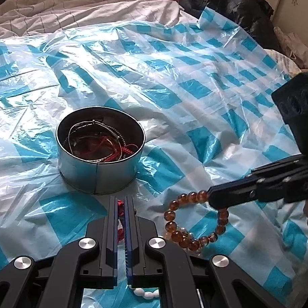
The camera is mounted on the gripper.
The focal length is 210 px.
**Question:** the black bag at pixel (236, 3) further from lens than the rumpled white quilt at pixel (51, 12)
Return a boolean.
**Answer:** true

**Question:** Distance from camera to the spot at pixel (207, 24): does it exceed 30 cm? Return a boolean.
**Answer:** true

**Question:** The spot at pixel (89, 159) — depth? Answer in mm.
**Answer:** ~226 mm

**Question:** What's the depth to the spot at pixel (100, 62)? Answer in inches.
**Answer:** ~15.0 in

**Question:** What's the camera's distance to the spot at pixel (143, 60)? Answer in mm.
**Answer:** ~454 mm

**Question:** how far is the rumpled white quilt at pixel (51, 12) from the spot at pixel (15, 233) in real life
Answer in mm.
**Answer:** ~754 mm

